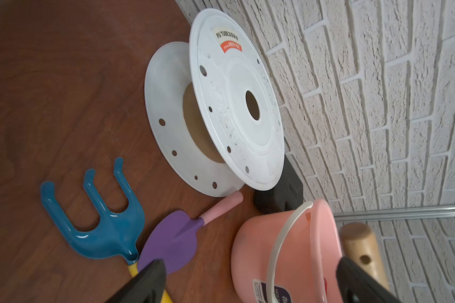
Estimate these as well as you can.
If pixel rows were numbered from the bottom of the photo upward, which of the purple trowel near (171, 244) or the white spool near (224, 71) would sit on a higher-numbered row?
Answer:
the white spool
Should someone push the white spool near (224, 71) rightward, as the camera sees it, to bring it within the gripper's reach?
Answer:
yes
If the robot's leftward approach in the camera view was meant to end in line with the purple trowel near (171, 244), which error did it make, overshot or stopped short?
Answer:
stopped short
